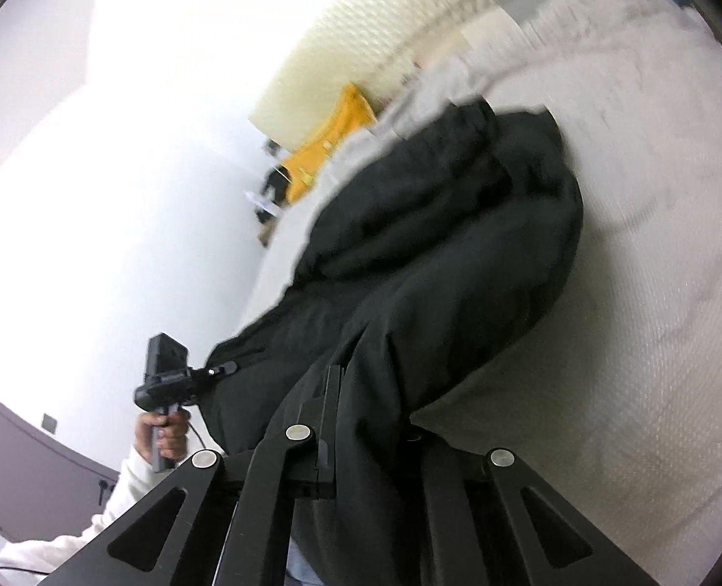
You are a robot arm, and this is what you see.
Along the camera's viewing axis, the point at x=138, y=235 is 131 cm out.
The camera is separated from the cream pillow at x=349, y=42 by 92 cm.
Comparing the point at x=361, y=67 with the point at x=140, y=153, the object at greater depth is the point at x=140, y=153.
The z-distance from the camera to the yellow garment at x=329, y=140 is 122 cm.
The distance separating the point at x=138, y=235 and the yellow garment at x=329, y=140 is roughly 115 cm.
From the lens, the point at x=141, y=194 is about 135 cm away.
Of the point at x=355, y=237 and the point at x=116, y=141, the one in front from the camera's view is the point at x=355, y=237.
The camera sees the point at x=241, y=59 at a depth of 111 cm.
